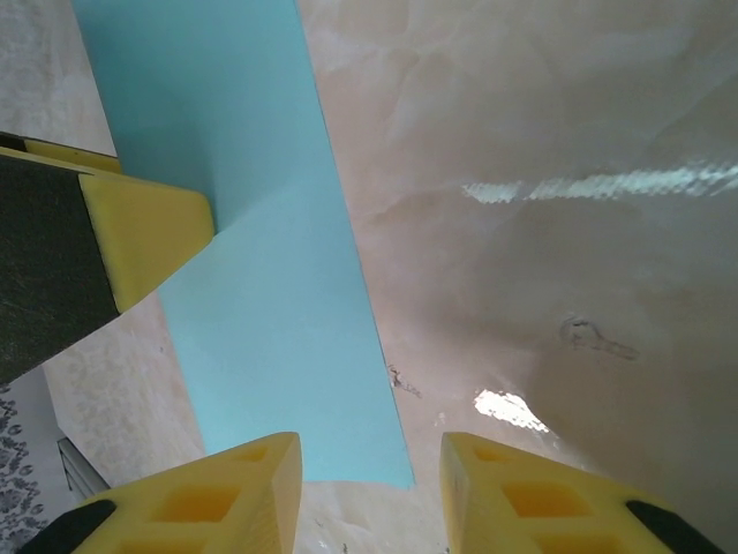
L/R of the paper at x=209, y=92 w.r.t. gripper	Left.
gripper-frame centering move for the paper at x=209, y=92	Left: 5.8 centimetres; up: 6.3 centimetres.
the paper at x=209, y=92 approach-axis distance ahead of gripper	10.8 centimetres.
